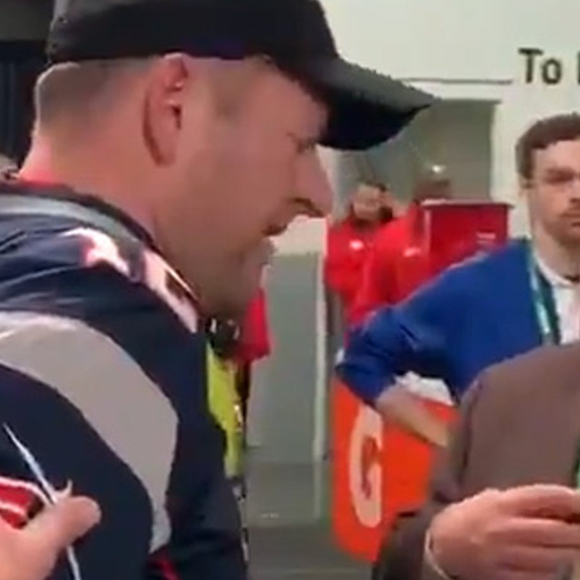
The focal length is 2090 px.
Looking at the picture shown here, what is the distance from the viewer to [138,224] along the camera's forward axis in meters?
1.29

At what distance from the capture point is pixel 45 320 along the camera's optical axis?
109cm

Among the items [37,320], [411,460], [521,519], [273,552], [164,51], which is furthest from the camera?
[273,552]

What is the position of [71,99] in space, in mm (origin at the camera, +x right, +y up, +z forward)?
(-138, 120, 1319)

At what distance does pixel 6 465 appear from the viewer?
1042mm

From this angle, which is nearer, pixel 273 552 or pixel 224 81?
pixel 224 81

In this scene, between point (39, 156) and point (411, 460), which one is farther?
point (411, 460)

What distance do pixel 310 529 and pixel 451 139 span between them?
255 cm

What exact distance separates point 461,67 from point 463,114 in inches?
18.6

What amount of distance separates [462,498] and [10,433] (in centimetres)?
132

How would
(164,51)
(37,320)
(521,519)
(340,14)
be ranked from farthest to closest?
(340,14)
(521,519)
(164,51)
(37,320)

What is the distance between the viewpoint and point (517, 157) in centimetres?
478

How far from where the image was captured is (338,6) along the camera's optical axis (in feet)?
31.6

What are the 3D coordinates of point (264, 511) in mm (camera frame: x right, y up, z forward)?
(-109, -959, 9014)

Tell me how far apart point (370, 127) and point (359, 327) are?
368cm

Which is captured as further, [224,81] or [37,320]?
[224,81]

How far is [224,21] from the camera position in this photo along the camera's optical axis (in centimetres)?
130

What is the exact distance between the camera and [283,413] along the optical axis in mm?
10275

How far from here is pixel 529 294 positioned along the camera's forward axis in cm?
422

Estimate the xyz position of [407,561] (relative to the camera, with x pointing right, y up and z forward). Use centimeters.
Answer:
(13, -29, 223)

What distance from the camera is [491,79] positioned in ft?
32.4

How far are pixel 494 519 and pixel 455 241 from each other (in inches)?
207

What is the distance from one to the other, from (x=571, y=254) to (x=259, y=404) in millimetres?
6118
